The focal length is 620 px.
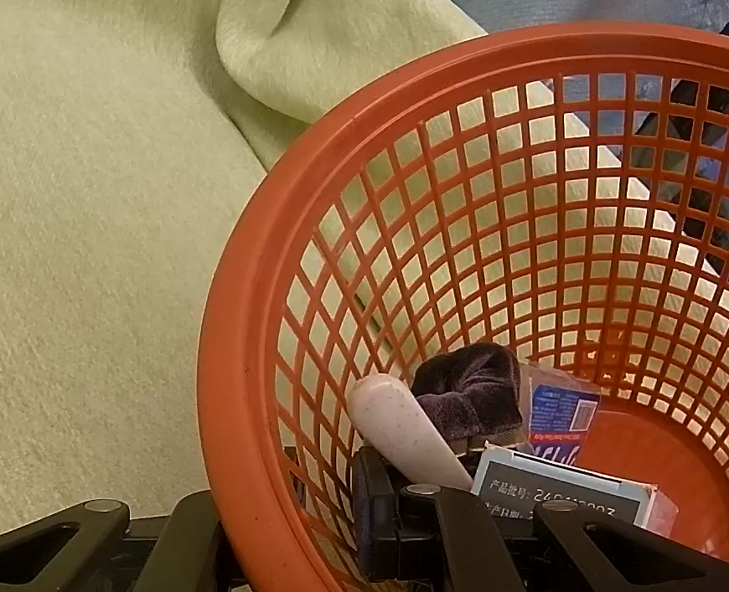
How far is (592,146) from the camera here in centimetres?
21.7

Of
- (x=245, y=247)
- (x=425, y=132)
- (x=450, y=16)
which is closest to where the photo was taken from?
(x=245, y=247)

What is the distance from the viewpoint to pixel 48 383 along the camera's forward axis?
7.26 inches

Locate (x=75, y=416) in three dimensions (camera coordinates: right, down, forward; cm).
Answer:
(-9.1, 3.8, 18.4)

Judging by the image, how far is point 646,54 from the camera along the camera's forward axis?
0.624ft

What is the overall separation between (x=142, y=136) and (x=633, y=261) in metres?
0.273

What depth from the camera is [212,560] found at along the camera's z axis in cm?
7.8

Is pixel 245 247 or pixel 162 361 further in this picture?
pixel 162 361

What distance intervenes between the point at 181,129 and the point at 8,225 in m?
0.192

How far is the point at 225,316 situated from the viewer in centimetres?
12.4

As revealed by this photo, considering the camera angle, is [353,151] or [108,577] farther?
[353,151]

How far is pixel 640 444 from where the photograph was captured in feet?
0.852

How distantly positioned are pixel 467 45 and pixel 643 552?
7.20 inches

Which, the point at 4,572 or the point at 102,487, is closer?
the point at 4,572

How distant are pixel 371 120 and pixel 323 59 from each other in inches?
11.48

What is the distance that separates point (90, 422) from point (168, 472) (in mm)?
30

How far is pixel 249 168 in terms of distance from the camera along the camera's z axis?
0.426 m

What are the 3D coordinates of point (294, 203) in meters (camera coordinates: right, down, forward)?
(-0.017, -0.023, 0.154)

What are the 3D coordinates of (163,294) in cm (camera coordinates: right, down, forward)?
(-8.5, -0.1, 25.9)

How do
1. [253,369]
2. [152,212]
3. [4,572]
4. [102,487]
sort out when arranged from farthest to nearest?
[152,212] → [102,487] → [253,369] → [4,572]

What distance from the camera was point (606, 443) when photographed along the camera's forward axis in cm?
26.2

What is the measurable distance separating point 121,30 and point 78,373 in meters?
0.335

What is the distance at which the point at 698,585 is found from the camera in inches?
2.52
